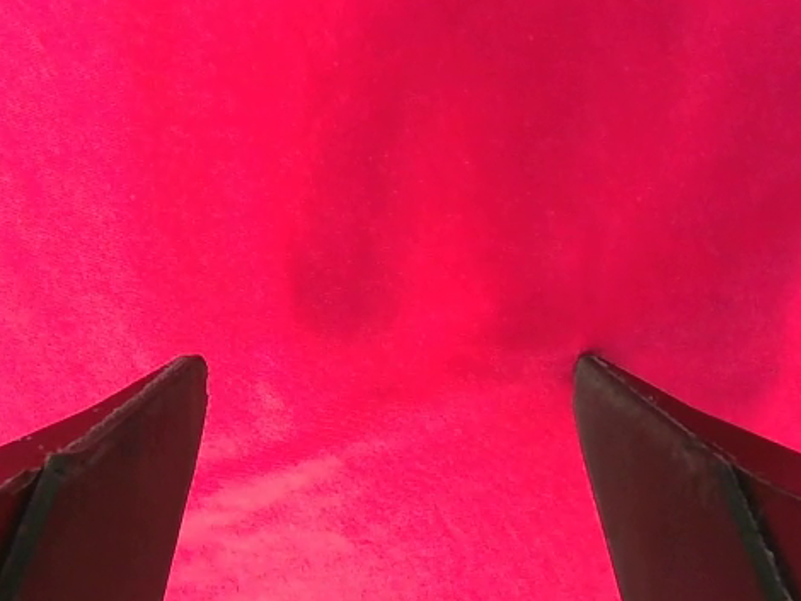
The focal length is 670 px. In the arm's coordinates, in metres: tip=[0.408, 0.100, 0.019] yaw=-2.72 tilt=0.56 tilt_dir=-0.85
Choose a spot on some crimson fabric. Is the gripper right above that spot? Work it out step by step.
Crimson fabric: pixel (382, 142)
Going straight down, the gripper lands at: (394, 357)
Error right in the image ≈ -0.002 m
Error up in the image ≈ 0.050 m
Image right, in the arm's axes = (cos(yaw), sin(yaw)) = (cos(-2.72), sin(-2.72)) = (-0.912, -0.409)
Image up, in the arm's axes = (-sin(yaw), cos(yaw)) = (0.409, -0.912)
Move = error right · image right + error up · image up = -0.002 · (-0.912, -0.409) + 0.050 · (0.409, -0.912) = (0.022, -0.045) m
Goal = tip + move = (0.408, 0.100) + (0.022, -0.045) = (0.430, 0.055) m
Length of the move = √(0.022² + (-0.045)²) = 0.050 m
Lined up (within 0.02 m)? 0.050 ≥ 0.02, so no
